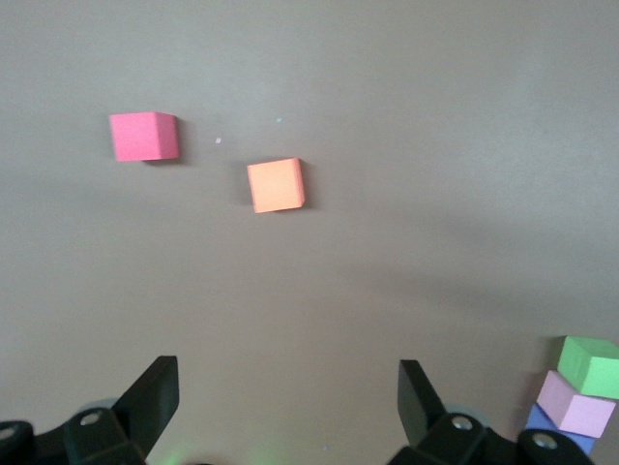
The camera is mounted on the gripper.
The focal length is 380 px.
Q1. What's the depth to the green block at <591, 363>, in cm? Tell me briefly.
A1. The depth of the green block at <591, 363> is 51.3 centimetres.

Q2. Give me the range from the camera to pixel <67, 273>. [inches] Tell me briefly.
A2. The depth of pixel <67, 273> is 23.5 inches.

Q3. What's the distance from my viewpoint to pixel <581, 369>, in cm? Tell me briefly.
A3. The range from the camera to pixel <581, 369> is 52.8 centimetres.

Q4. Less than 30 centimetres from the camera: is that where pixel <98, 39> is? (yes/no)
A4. no

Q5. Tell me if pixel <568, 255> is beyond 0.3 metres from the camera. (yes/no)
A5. yes

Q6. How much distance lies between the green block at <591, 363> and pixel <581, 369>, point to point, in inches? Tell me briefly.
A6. A straight line from the green block at <591, 363> to pixel <581, 369> would be 0.8 inches long.

